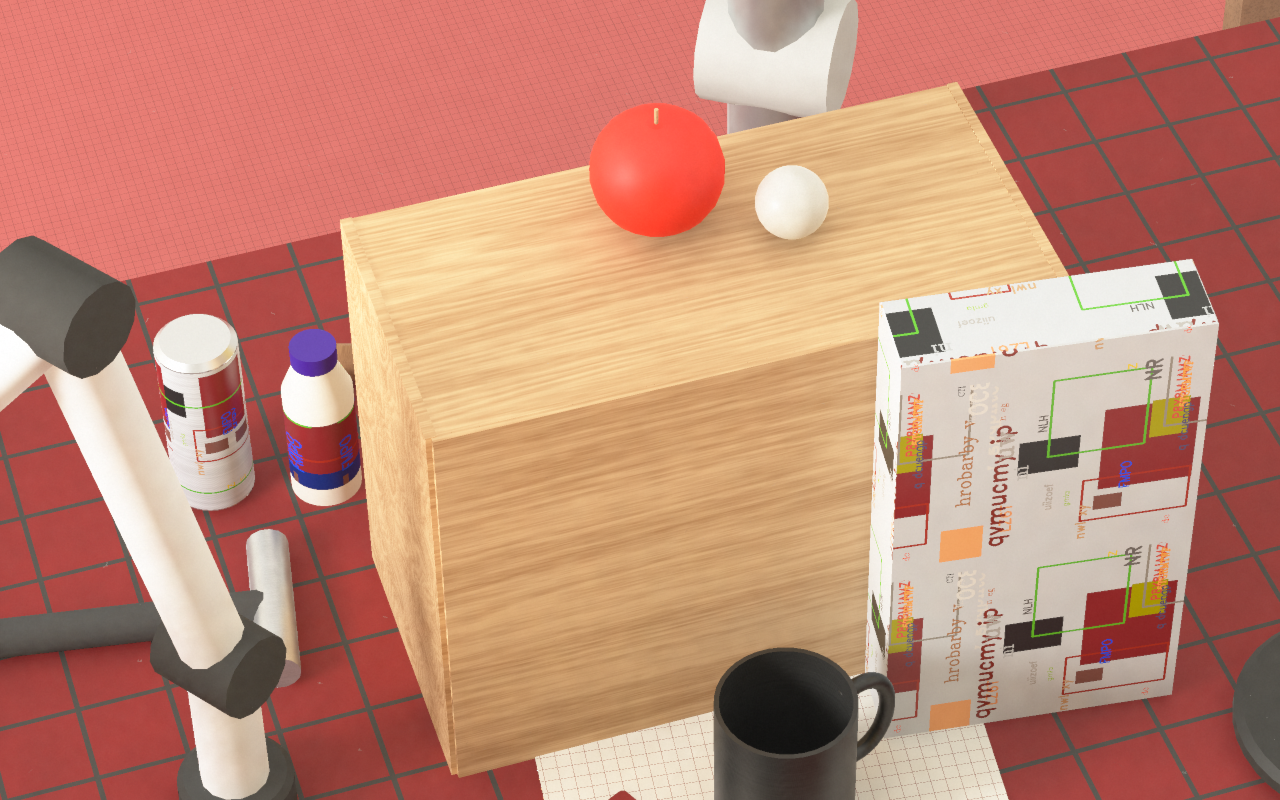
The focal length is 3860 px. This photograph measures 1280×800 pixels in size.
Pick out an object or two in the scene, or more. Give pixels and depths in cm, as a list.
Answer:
- bottle (320, 421): 244.8 cm
- hammer (144, 618): 240.6 cm

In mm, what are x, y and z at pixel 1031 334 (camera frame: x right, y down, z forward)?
(218, -36, 2145)

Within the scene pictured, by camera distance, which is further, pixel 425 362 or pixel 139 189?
pixel 139 189

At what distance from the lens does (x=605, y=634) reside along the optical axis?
229.3 centimetres

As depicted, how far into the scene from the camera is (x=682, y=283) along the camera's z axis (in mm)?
2220

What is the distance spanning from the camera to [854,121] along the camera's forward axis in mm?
2317

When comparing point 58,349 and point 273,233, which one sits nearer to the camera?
point 58,349

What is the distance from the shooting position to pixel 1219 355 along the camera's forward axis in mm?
2588

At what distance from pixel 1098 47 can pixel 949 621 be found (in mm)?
1999

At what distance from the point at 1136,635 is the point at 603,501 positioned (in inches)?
13.89

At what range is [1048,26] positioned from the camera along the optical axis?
4222mm

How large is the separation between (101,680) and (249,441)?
0.19 metres

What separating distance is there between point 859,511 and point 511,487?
0.23 m

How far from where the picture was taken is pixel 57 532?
2.49 meters

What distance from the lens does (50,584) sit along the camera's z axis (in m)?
2.46

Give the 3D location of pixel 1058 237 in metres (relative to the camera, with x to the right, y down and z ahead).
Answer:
(0.290, -0.113, 2.671)

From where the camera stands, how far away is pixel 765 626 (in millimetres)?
2334
